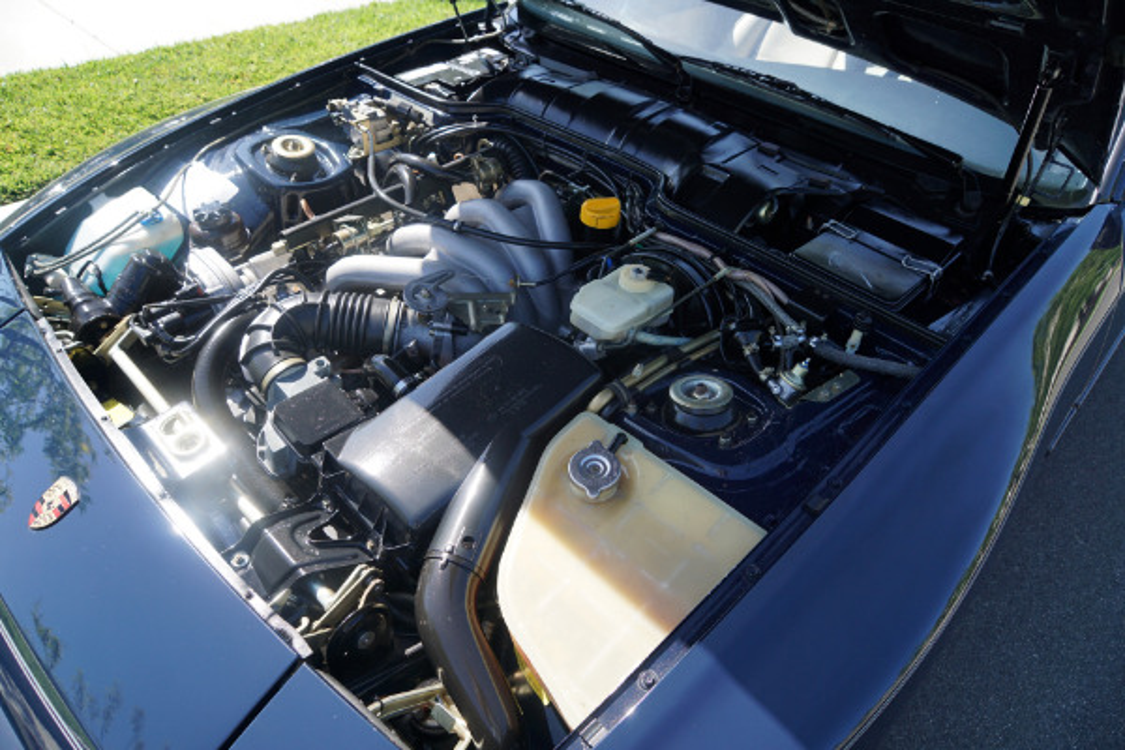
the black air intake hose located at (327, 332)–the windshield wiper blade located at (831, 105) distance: 2.8 feet
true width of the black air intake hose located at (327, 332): 0.3 feet
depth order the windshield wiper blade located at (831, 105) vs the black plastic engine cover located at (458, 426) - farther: the windshield wiper blade
